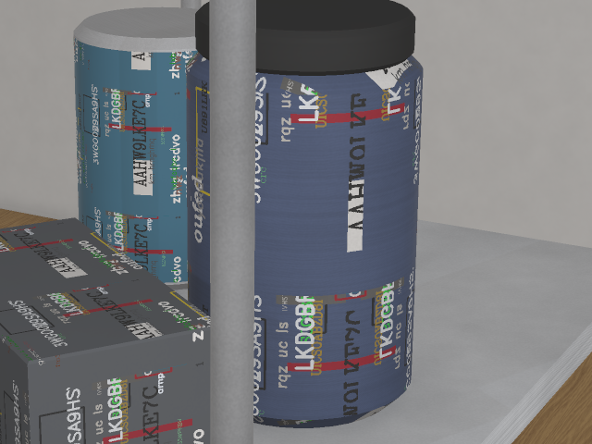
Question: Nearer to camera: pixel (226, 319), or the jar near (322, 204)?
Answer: Going with pixel (226, 319).

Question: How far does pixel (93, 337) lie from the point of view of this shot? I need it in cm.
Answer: Roughly 49.3 centimetres.

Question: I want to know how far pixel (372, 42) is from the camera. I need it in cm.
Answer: Maybe 54.8 centimetres.

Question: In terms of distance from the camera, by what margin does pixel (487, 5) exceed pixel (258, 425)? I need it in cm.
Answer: About 278.7 centimetres.

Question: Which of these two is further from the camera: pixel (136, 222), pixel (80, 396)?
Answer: The farther one is pixel (136, 222).

